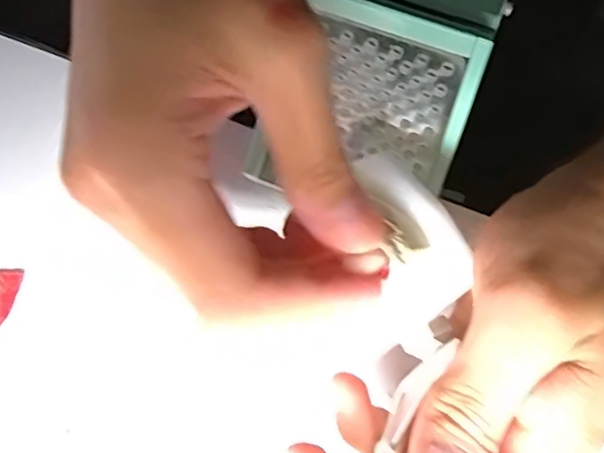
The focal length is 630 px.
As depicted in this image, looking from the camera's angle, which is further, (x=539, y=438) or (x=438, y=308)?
(x=438, y=308)

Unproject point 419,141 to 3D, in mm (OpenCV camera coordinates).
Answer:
(43, -31, 224)

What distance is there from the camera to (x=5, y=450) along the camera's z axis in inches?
10.60

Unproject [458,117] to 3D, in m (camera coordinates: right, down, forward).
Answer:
(0.054, -0.038, 0.212)

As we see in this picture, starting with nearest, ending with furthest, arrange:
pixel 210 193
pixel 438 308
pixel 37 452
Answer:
pixel 210 193 → pixel 438 308 → pixel 37 452

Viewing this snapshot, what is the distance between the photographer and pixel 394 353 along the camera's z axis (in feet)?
0.732

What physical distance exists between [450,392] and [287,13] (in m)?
0.105

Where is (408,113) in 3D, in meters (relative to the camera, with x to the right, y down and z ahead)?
(0.038, -0.040, 0.218)

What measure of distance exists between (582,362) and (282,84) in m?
0.105

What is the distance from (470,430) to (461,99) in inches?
4.13

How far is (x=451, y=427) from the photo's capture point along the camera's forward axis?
0.160 metres

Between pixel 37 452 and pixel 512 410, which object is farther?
pixel 37 452

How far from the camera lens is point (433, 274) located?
0.657 feet

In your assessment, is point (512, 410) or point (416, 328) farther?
point (416, 328)

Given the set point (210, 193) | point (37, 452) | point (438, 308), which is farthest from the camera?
point (37, 452)

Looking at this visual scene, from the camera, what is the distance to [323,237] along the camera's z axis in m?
0.177

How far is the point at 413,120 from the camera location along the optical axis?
21.9cm

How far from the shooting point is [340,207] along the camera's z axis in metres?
0.176

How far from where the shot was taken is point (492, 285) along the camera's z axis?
16.5 cm

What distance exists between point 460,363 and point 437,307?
0.127ft

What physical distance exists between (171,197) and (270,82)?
39 mm

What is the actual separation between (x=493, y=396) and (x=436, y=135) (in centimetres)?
9.6

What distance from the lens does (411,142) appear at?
0.739ft
